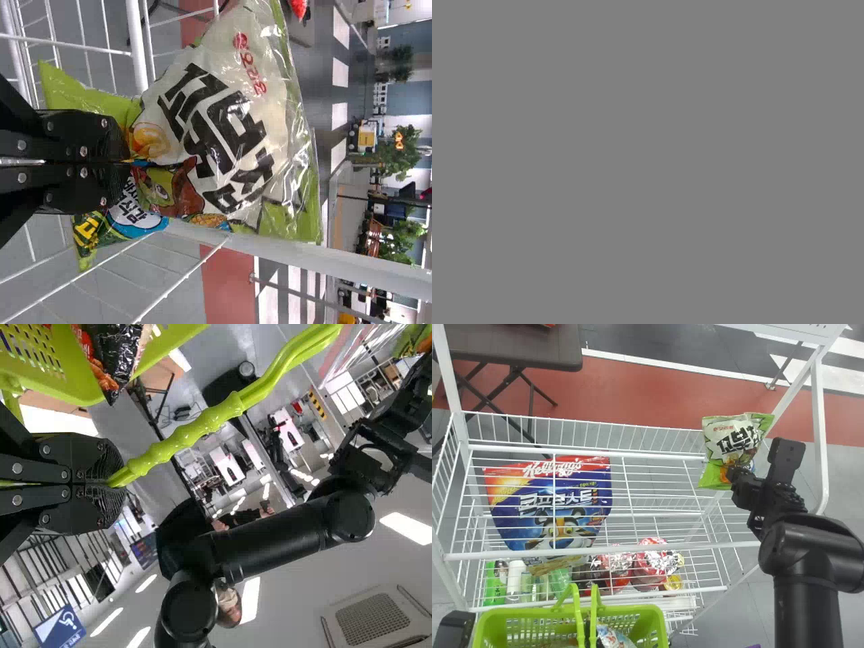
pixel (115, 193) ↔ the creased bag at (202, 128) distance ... 0.061 metres
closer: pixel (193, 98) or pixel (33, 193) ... pixel (33, 193)
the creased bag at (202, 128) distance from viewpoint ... 0.141 metres
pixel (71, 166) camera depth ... 0.120 metres
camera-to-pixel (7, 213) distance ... 0.096 metres
